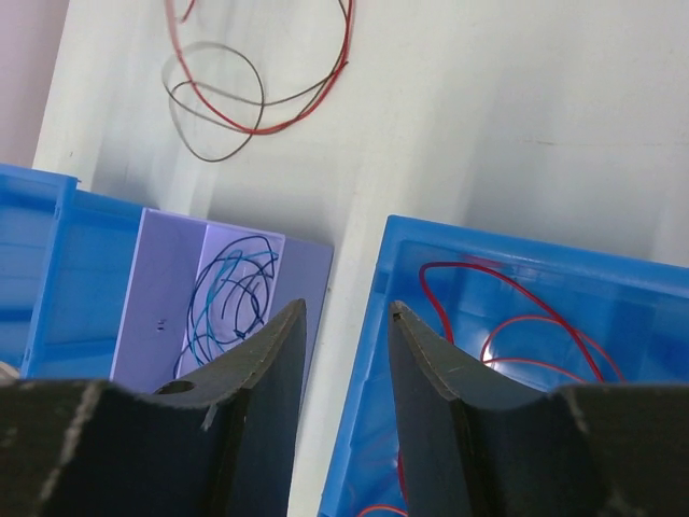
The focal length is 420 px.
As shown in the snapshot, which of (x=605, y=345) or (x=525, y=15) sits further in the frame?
(x=525, y=15)

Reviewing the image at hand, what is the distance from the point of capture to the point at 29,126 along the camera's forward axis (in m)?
0.664

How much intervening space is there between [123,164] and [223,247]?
220 millimetres

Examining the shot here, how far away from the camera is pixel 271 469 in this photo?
0.281 feet

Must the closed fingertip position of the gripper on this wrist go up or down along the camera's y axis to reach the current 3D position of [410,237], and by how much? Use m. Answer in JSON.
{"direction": "up", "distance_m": 0.029}

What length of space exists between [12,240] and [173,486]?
22.23 inches

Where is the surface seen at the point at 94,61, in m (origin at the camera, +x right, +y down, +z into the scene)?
(-0.362, -0.282, 0.590)

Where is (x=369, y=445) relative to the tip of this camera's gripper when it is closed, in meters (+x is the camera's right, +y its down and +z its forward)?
(0.013, 0.092, 0.098)

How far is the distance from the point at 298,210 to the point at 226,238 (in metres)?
0.089

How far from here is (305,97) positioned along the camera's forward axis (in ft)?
1.314

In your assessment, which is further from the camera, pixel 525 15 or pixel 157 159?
pixel 157 159

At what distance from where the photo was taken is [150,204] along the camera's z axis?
0.497 meters

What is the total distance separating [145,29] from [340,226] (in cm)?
40.8

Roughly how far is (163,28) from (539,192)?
494 mm

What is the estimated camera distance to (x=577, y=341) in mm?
268

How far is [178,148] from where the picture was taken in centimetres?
48.3

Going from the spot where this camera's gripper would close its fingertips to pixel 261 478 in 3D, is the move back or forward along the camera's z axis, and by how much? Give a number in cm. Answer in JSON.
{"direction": "back", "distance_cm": 7.4}

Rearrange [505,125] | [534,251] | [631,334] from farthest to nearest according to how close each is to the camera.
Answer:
[505,125] → [631,334] → [534,251]

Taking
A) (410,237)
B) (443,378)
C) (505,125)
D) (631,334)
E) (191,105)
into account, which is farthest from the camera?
(191,105)

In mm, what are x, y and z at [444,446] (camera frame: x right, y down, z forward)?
(14, 28, 63)

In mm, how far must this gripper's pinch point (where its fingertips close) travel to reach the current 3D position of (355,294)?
205

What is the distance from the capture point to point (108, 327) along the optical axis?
45.7cm

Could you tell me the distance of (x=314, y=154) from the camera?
15.29 inches

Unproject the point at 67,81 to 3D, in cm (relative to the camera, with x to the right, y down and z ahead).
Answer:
(-42.1, -26.9, 62.2)

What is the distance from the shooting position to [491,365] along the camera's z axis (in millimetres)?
292

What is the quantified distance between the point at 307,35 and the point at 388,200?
0.194 meters
